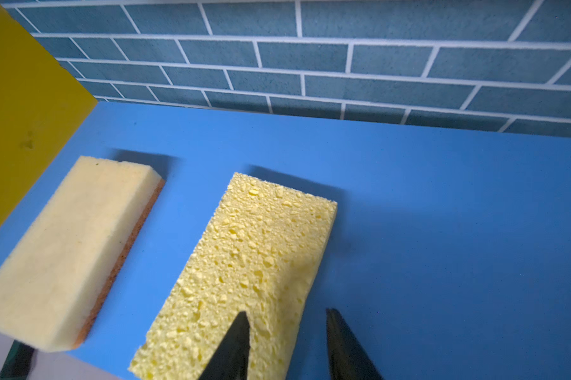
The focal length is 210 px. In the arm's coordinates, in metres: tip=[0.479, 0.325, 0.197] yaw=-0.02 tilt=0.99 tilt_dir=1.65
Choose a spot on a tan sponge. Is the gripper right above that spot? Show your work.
Tan sponge: pixel (70, 242)
Where the gripper would land: (288, 321)
Gap right in the image ≈ -0.146 m
Gap up in the image ≈ 0.045 m
Image right, in the arm's axes = (cos(yaw), sin(yaw)) = (cos(-0.02), sin(-0.02)) = (1.000, -0.020)
Image up, in the arm's axes = (-sin(yaw), cos(yaw)) = (0.020, 1.000)
Move = gap right × image right + gap up × image up = -0.146 × (1.000, -0.020) + 0.045 × (0.020, 1.000) = (-0.145, 0.048) m
Goal = tip + move = (0.479, 0.325) + (-0.145, 0.048) = (0.334, 0.373) m
Length of the move = √((-0.145)² + 0.048²) = 0.153 m
Lined up (within 0.02 m)? 0.153 ≥ 0.02, so no
